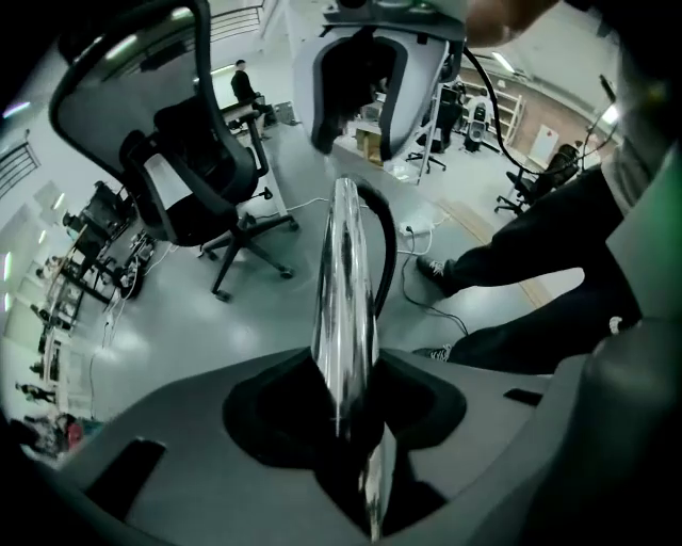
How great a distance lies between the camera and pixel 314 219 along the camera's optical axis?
44.11 inches

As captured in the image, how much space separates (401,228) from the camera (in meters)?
1.002

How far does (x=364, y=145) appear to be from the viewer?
1.730 meters

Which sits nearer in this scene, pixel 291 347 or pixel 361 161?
pixel 291 347

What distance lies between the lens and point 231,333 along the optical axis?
69.8 cm

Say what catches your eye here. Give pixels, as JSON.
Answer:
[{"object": "metal wand", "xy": [343, 309]}]

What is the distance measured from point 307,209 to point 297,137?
2.727 metres

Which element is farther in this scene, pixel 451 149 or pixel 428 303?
pixel 451 149

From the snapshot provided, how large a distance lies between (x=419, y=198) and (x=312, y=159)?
143.5cm

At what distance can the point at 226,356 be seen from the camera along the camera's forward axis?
0.634 meters

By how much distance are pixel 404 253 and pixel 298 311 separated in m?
0.672

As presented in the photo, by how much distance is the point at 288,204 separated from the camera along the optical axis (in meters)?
1.261

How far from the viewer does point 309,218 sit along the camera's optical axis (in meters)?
1.132

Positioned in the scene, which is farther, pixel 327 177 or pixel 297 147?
pixel 297 147

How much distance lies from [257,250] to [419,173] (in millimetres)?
2076

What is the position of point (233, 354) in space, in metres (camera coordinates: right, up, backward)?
(-0.518, -0.412, -0.641)

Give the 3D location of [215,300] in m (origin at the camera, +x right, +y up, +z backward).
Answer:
(-0.735, -0.180, -0.798)

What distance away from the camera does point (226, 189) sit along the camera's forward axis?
1.403 ft
